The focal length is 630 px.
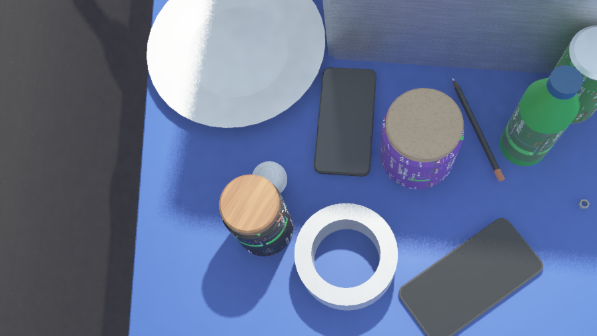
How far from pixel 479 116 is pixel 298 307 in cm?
32.0

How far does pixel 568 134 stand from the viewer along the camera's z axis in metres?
0.762

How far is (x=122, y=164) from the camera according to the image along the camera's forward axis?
4.210 ft

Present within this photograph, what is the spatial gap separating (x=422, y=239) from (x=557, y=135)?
0.616 feet

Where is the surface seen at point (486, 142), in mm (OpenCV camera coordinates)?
(225, -31, 761)

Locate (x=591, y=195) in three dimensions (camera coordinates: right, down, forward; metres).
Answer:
(0.340, 0.031, 0.736)

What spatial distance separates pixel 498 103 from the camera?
0.783 metres

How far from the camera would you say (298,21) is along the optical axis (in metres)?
0.834

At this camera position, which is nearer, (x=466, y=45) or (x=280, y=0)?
(x=466, y=45)

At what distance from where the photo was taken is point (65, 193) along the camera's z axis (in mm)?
1025

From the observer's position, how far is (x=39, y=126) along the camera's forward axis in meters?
0.949

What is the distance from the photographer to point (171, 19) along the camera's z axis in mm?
849

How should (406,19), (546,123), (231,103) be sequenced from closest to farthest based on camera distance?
(546,123)
(406,19)
(231,103)

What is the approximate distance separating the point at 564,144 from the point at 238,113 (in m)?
0.397

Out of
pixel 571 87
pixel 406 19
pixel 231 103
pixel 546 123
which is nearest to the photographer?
pixel 571 87

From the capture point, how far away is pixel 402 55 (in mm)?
793

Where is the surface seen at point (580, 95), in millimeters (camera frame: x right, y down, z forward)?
(308, -80, 693)

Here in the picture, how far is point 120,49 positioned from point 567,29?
0.899 m

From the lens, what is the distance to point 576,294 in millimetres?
702

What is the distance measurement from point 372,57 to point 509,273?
0.311 meters

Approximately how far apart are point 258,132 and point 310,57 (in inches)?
4.59
